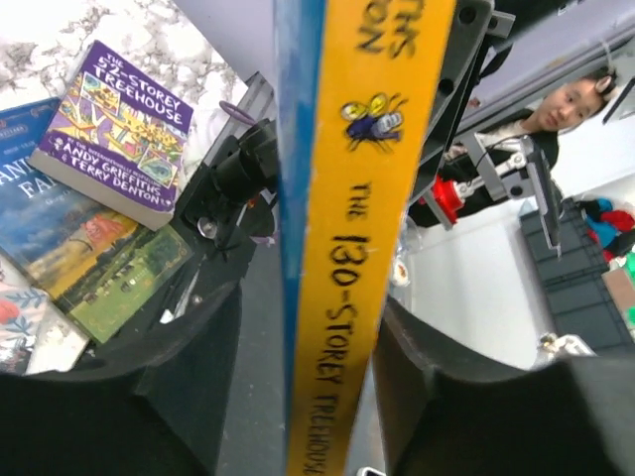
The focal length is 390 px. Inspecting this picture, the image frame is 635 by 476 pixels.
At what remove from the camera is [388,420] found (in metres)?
0.110

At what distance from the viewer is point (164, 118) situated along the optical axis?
1.558ft

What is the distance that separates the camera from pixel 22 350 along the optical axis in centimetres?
25.4

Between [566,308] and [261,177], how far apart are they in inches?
87.05

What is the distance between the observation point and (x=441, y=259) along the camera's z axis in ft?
9.234

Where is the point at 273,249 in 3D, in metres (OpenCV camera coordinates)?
(-0.072, 0.010, 0.590)

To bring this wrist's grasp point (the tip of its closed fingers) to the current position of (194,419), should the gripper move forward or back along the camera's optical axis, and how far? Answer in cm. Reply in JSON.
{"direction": "back", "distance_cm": 5.1}

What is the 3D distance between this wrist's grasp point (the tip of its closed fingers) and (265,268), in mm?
418

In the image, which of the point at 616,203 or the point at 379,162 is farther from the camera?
the point at 616,203

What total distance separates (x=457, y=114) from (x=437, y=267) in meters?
2.684

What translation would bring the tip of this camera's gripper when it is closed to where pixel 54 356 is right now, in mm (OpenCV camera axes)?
(-210, 73, 163)

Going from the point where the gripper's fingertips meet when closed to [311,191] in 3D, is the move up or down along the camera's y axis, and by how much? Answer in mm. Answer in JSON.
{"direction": "up", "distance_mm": 28}

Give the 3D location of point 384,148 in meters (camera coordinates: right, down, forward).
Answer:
(0.011, -0.016, 0.065)

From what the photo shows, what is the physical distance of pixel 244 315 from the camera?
0.494 meters

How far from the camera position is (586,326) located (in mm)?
2013

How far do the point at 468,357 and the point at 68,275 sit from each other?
1.179 ft

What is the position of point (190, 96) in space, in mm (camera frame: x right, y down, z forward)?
(-193, -217, 573)

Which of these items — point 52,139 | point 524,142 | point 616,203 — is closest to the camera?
point 52,139

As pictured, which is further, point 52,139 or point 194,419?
point 52,139

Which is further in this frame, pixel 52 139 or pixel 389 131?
pixel 52 139

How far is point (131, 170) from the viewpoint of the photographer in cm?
39.9

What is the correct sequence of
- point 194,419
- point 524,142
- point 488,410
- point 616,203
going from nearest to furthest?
point 488,410 < point 194,419 < point 524,142 < point 616,203

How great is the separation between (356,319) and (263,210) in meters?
0.533

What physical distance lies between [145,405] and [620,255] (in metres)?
2.742

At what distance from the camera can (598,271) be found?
83.74 inches

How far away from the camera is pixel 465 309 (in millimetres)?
2478

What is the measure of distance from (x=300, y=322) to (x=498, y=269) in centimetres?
270.1
